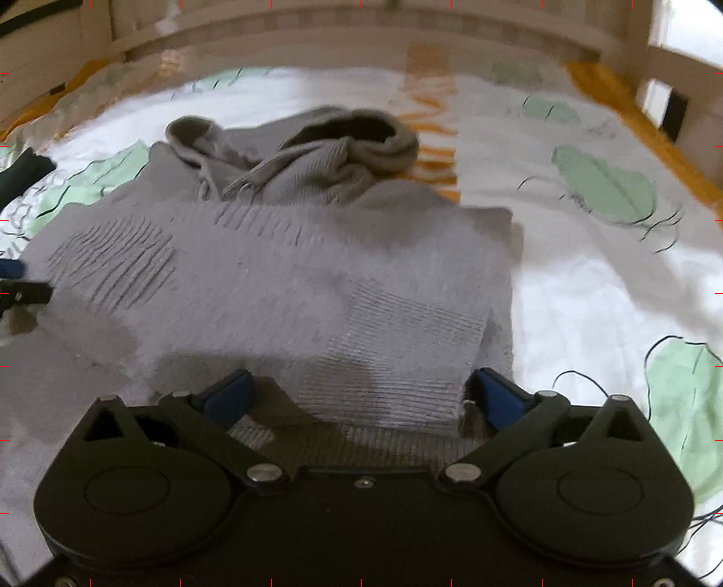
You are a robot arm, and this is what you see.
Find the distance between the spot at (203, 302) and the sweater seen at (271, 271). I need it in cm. 4.3 centimeters
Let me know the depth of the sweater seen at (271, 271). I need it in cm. 18.6 centimeters
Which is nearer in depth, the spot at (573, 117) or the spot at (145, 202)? the spot at (145, 202)
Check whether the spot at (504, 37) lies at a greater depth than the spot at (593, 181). yes
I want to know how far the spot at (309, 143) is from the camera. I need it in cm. 23.3 centimeters
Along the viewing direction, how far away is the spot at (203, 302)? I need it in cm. 17.2 centimeters
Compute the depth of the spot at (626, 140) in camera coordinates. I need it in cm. 36.2 centimeters
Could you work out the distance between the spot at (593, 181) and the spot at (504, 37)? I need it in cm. 76.7 centimeters
